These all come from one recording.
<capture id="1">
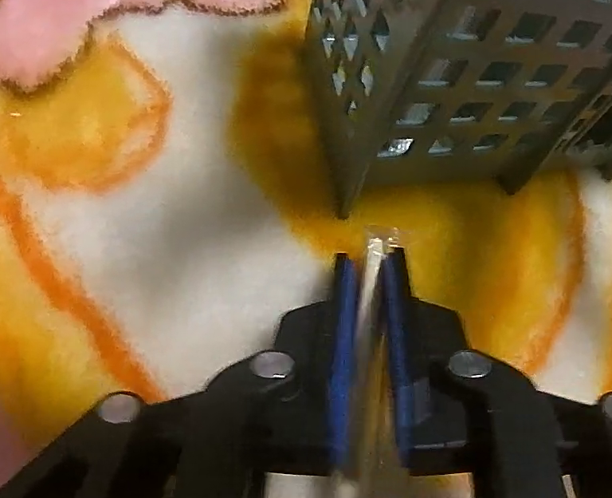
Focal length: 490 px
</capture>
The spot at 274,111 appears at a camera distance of 14.4 centimeters.
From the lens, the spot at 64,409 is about 10.1 centimeters away.
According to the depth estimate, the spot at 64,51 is 13.8 centimeters from the camera.
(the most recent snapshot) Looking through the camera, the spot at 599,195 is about 15.5 centimeters away.
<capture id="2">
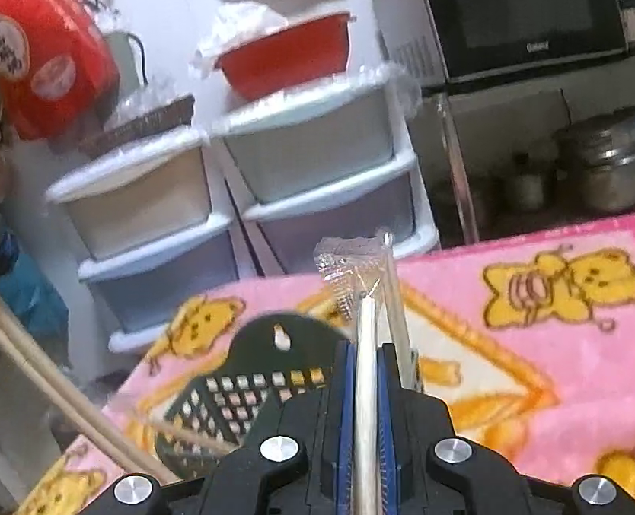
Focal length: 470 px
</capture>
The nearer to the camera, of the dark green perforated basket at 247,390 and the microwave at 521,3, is the dark green perforated basket.
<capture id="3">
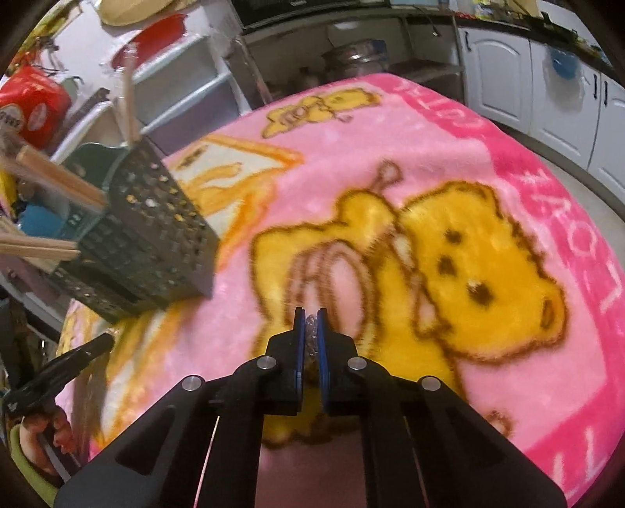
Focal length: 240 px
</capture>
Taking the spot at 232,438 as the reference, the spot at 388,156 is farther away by 14.1 centimeters.
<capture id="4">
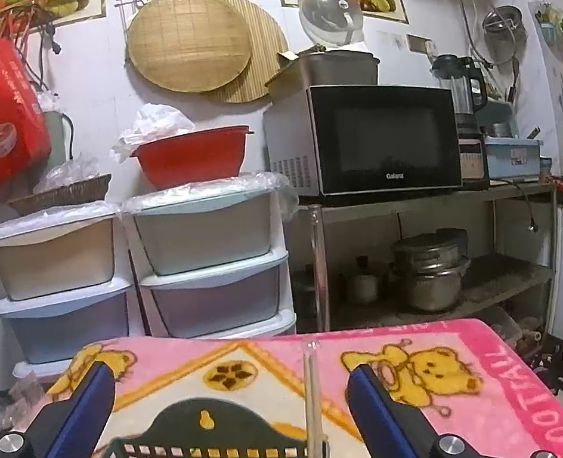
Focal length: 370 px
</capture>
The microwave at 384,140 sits 83.6 centimeters from the camera.
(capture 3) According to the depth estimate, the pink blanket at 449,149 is 17.5 centimeters from the camera.
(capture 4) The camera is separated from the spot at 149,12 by 94.8 centimeters.
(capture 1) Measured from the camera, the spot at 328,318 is 9.9 centimeters away.
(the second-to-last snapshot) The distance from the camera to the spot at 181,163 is 44.4 centimeters.
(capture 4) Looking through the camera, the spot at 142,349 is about 65.3 centimeters away.
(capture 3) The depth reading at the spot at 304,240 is 17.9 centimeters.
